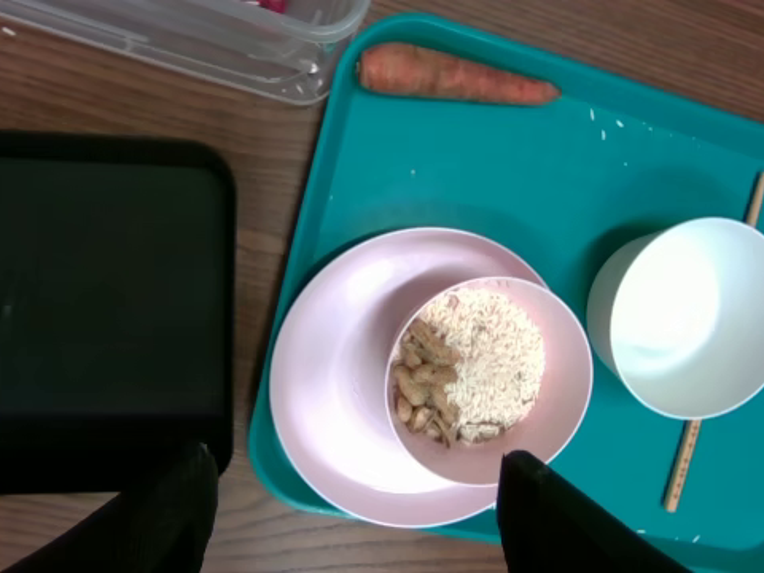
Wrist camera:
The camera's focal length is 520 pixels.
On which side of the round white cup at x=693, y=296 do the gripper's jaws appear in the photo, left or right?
left
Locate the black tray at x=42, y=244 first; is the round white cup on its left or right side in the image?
right
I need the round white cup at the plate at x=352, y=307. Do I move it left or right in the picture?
left
